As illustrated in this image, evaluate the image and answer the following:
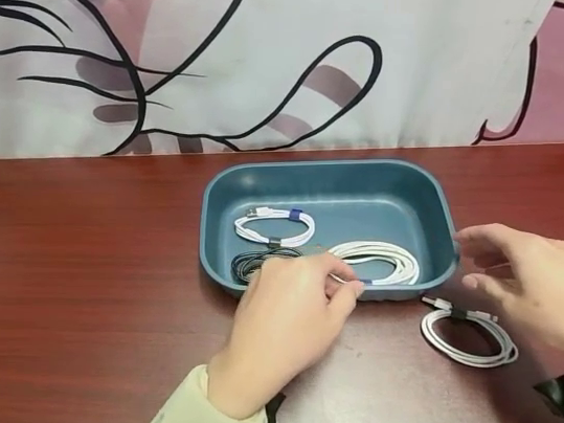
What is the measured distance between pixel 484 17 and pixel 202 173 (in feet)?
1.190

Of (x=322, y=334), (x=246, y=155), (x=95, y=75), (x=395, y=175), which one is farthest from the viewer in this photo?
(x=246, y=155)

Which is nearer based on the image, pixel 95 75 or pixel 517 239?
pixel 517 239

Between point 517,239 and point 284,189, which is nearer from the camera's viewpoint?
point 517,239

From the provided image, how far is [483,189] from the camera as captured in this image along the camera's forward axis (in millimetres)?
613

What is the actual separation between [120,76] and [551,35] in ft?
1.395

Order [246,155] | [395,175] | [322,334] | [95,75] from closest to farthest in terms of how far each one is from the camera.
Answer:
[322,334]
[95,75]
[395,175]
[246,155]

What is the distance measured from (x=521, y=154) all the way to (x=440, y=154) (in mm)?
94

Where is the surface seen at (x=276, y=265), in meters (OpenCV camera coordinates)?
(-0.005, 0.043, 0.358)

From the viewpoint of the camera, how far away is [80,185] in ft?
2.064

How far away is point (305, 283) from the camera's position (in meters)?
0.346

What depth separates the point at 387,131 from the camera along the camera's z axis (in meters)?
0.613

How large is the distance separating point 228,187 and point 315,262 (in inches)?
8.30

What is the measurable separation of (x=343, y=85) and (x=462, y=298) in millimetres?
269

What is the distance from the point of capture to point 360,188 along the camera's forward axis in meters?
0.580

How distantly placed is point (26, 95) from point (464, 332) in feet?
1.789

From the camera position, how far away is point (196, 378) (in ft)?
1.098

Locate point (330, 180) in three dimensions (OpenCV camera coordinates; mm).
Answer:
(55, -41, 573)

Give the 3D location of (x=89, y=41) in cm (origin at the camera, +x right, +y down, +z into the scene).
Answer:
(-18.9, -18.5, 45.2)

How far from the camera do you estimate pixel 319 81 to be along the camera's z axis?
530mm

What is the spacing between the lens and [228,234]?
548 mm

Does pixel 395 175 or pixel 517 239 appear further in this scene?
pixel 395 175

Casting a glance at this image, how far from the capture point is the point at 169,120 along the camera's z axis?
1.861ft
